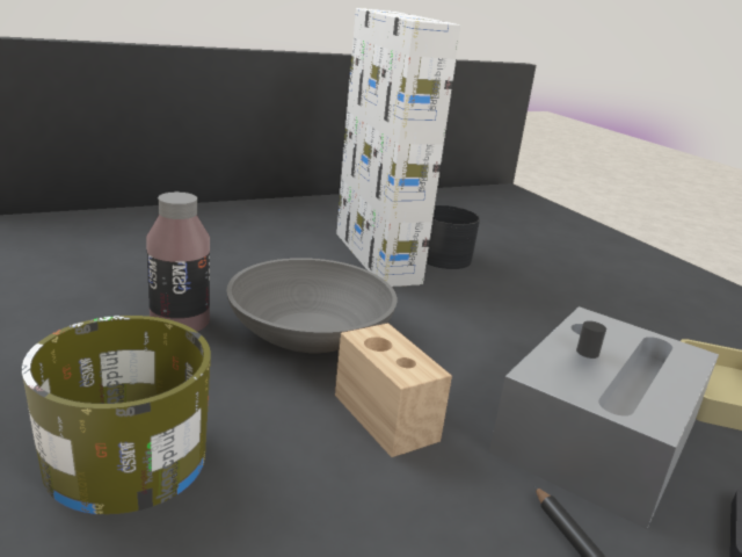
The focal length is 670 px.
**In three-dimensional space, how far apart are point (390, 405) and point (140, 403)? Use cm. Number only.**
16

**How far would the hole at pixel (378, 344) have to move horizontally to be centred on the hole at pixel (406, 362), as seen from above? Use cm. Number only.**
3

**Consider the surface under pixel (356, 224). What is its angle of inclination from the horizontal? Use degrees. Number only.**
90

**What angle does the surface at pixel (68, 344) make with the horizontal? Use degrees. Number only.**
88

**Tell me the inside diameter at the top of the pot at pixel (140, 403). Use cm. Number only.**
9

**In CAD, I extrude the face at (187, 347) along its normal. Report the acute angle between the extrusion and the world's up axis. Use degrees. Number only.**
88

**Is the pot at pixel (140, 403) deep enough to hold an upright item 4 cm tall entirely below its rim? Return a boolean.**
True

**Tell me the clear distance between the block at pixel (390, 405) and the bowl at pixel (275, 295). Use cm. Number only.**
2

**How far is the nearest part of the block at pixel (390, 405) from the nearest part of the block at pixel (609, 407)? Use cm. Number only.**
3

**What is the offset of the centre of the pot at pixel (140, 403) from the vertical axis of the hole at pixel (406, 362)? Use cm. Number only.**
18

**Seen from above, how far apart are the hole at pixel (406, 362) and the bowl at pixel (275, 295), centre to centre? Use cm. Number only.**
14

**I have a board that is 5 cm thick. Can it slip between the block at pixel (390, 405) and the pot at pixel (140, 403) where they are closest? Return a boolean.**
True

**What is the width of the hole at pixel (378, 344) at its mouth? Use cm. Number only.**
2

